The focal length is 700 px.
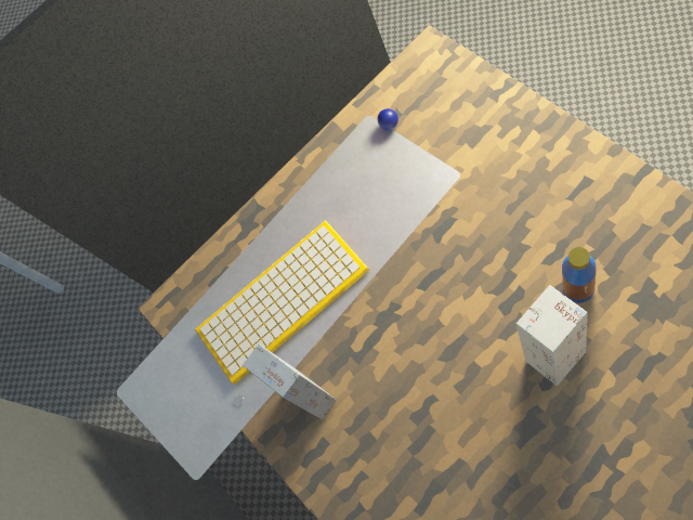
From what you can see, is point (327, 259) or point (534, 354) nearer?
point (534, 354)

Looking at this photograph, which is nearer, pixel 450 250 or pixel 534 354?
pixel 534 354

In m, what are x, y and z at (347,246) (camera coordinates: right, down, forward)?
(0.001, -0.024, 1.233)

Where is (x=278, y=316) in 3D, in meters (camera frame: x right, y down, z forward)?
(-0.116, 0.098, 1.215)

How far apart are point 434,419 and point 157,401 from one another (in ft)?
1.60

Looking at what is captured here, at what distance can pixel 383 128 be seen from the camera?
1301 mm

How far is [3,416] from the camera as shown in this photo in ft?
3.96

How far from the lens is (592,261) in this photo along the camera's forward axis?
1002 millimetres

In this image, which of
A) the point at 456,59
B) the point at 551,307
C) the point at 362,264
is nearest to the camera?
the point at 551,307

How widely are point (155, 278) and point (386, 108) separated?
0.71m

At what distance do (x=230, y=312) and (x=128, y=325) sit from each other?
0.94 meters

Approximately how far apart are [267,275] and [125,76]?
0.44 m

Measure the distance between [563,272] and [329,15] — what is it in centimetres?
82.4

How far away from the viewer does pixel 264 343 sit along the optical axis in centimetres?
120.6

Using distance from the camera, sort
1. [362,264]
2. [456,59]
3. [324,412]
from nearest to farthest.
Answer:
1. [324,412]
2. [362,264]
3. [456,59]

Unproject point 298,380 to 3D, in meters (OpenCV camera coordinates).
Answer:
(-0.068, 0.171, 1.001)

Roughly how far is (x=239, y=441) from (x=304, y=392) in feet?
2.86

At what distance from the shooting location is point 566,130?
3.969ft

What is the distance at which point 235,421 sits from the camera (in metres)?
1.18

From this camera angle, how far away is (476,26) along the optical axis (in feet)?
7.00

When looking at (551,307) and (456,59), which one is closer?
(551,307)

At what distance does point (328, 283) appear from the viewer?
1212mm

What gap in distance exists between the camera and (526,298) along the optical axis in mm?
1114
